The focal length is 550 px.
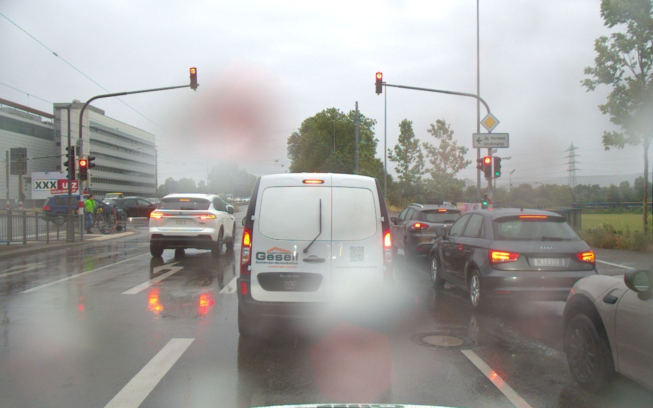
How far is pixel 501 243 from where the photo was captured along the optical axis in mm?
7402

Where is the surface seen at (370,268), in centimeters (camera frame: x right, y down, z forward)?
(40, 68, 578)

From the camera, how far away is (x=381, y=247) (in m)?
5.84

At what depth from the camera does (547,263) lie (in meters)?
7.34

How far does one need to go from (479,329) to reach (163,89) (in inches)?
741

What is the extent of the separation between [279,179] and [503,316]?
3.63 metres

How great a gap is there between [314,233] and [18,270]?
13261 mm

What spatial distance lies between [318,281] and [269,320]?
2.08 feet

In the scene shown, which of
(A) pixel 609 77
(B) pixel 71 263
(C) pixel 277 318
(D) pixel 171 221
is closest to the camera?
(C) pixel 277 318

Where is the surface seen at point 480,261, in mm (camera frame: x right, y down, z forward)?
(2047, 800, 7558)

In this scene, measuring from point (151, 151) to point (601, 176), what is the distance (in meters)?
17.3

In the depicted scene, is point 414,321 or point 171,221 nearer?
point 414,321

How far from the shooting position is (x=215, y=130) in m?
14.3

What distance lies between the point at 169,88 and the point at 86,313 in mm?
9417

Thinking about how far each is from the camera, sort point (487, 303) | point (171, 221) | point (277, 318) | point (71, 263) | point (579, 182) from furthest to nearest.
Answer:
point (579, 182), point (71, 263), point (171, 221), point (487, 303), point (277, 318)

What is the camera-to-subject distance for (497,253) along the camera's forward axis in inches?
291

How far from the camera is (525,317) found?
23.4 ft

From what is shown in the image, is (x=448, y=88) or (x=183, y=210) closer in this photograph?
(x=183, y=210)

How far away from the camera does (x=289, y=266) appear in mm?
5717

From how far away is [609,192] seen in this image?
72.1 feet

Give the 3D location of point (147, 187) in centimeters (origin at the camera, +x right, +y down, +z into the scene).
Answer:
(-464, -31, 1384)

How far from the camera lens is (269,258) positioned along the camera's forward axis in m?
5.78

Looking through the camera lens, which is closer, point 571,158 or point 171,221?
point 171,221
